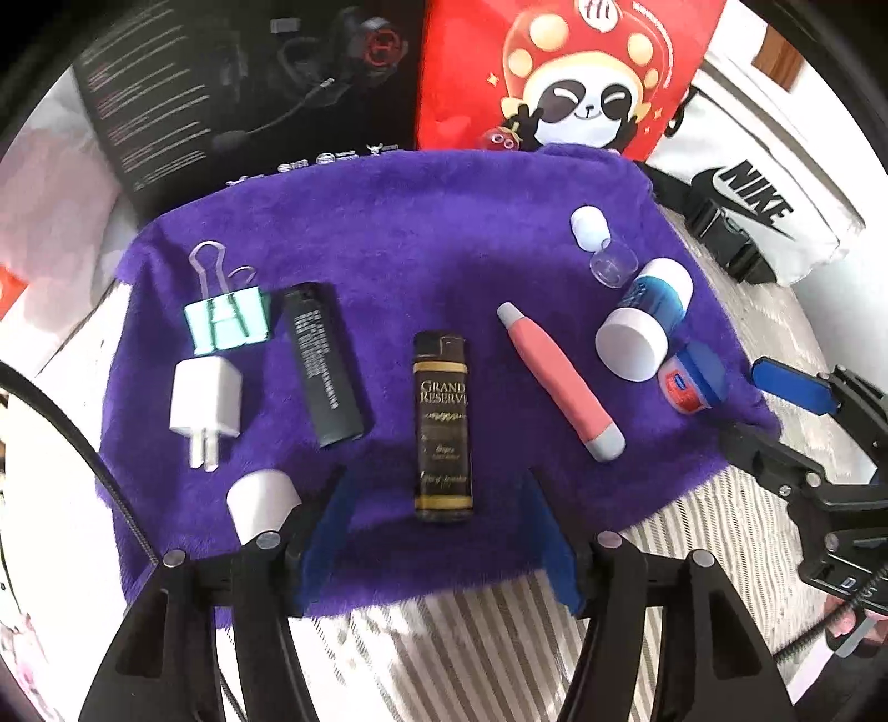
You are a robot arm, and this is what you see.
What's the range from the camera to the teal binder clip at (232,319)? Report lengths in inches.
Estimated at 5.5 inches.
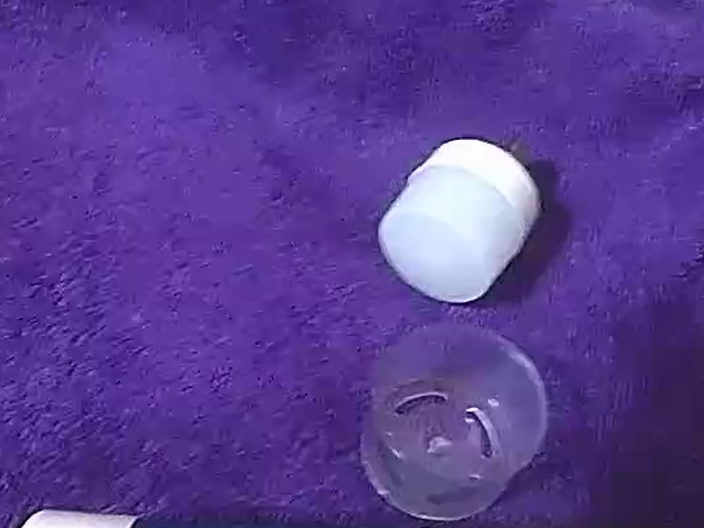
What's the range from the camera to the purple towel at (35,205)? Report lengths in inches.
Estimated at 6.2 inches.
